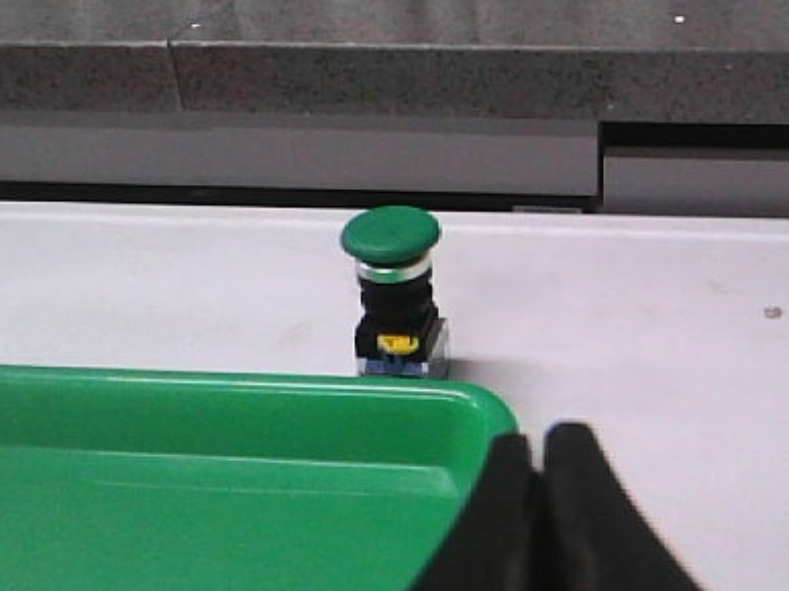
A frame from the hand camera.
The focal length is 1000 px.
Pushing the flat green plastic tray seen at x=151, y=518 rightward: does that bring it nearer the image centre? yes
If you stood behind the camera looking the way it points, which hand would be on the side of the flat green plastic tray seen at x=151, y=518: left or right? left
